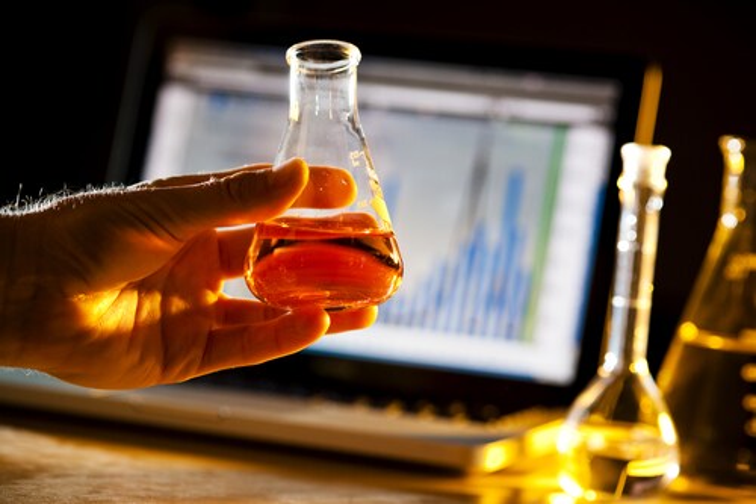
The flask neck @ (634, 259) and the glass flask @ (623, 380) are 60 millimetres apart.
The z-distance from the camera to the glass flask @ (623, 380) is 761 millimetres.
The photo places the flask neck @ (634, 259) at a depth of 775 millimetres.
The straight-line distance between the laptop screen @ (442, 192) and the second glass flask @ (324, 230) is 297 millimetres.
The photo places the second glass flask @ (324, 230) at a depth of 668 millimetres.
Between the laptop screen and the spot at (156, 286), the one that comes first in depth is the spot at (156, 286).
Measured from the camera, the spot at (466, 189) is 952 millimetres away.
The spot at (439, 303) lies at roughly 938 millimetres from the camera.
